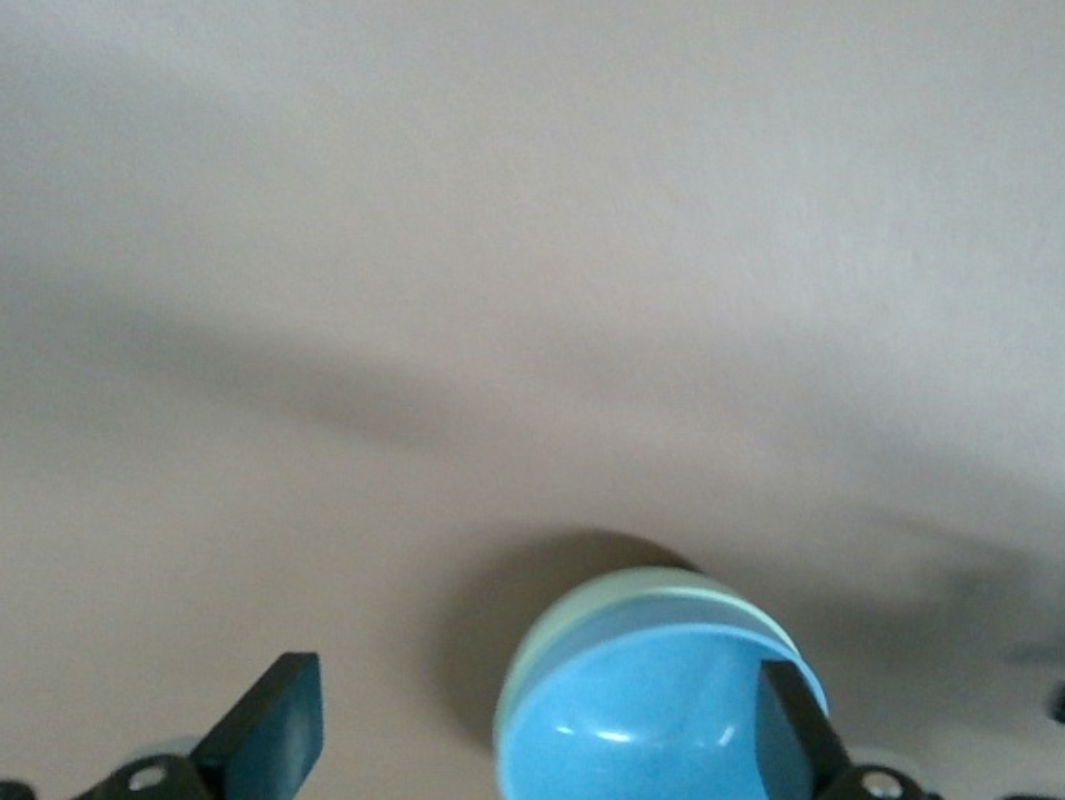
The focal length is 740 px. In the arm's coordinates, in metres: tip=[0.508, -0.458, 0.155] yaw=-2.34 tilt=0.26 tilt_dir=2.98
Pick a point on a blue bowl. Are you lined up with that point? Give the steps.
Blue bowl: pixel (625, 743)
Going straight down, the gripper lands at: (504, 455)
Gap right in the image: about 0.048 m
Gap up in the image: about -0.142 m
Image right, in the arm's axes = (cos(yaw), sin(yaw)) = (cos(-2.34), sin(-2.34)) = (-0.696, -0.718)
Image up, in the arm's axes = (-sin(yaw), cos(yaw)) = (0.718, -0.696)
Move = gap right * image right + gap up * image up = 0.048 * (-0.696, -0.718) + (-0.142) * (0.718, -0.696) = (-0.135, 0.064) m
Goal = tip + move = (0.508, -0.458) + (-0.135, 0.064) = (0.373, -0.394) m
Length of the move = sqrt((-0.135)^2 + 0.064^2) = 0.149 m
Lined up (within 0.02 m)? 0.149 >= 0.02, so no
